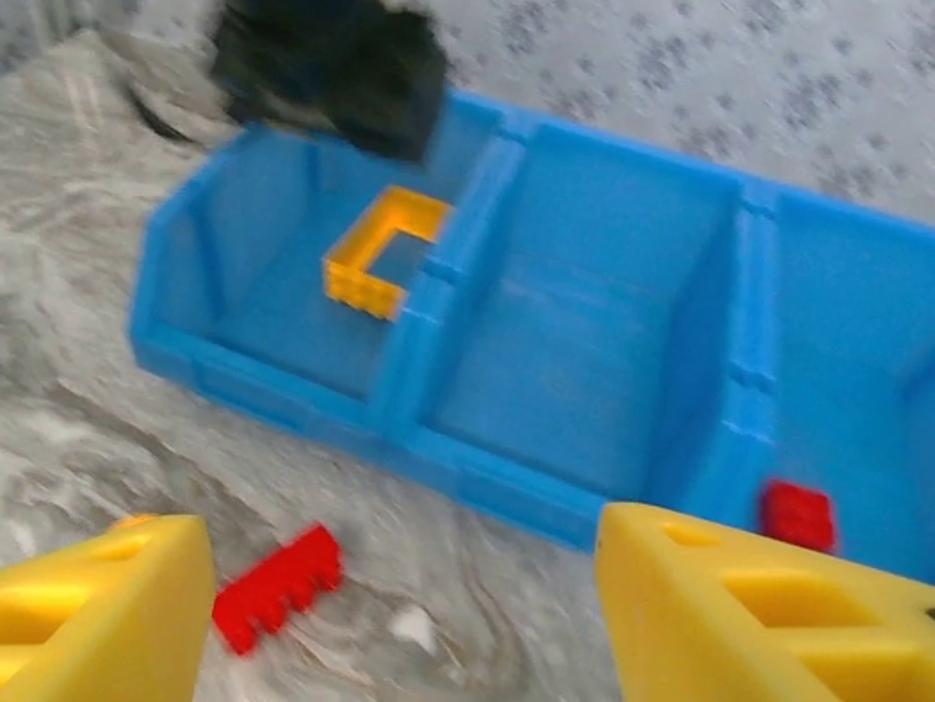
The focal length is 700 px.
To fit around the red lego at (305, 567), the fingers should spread 1 inch.
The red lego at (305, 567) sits 13 inches from the camera.
